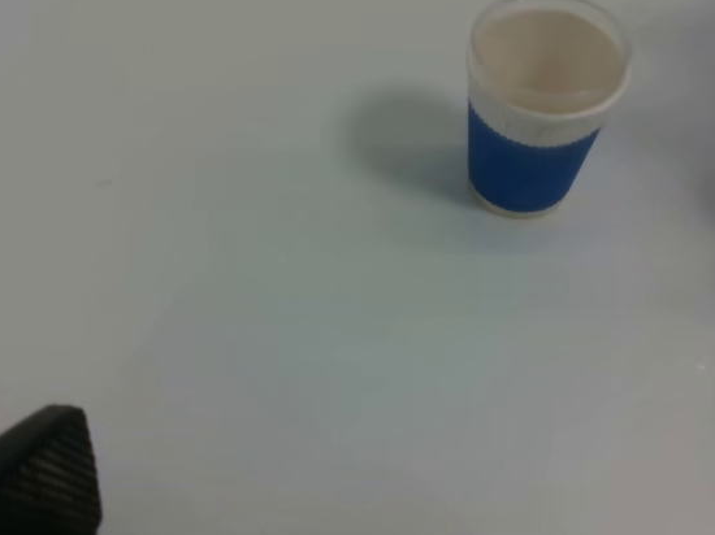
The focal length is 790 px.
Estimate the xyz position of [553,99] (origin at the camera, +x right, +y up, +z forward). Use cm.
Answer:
(8.1, 7.0, 32.7)

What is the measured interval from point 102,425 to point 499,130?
22.1 cm

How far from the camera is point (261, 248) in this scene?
405 millimetres

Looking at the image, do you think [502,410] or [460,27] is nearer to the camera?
[502,410]

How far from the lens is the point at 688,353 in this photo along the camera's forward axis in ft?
1.210

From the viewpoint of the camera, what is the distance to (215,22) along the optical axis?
1.636 feet

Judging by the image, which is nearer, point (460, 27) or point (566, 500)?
point (566, 500)

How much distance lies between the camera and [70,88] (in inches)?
18.46

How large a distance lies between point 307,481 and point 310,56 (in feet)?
0.857

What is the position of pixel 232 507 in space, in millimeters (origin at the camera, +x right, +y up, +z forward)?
(-53, -101, 335)

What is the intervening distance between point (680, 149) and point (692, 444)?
0.564 feet

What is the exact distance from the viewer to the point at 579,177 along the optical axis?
0.426m

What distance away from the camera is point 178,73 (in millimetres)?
475

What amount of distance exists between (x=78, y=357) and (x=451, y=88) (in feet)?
0.833

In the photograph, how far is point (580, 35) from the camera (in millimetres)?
348

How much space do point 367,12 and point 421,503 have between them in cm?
31.1

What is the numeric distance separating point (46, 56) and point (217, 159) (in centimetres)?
13.7

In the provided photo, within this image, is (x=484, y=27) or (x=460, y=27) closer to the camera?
(x=484, y=27)

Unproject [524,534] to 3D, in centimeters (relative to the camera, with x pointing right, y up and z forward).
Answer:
(6.9, -11.0, 32.5)

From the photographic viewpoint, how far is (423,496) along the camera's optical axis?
334 mm

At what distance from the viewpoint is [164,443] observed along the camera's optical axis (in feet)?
1.149
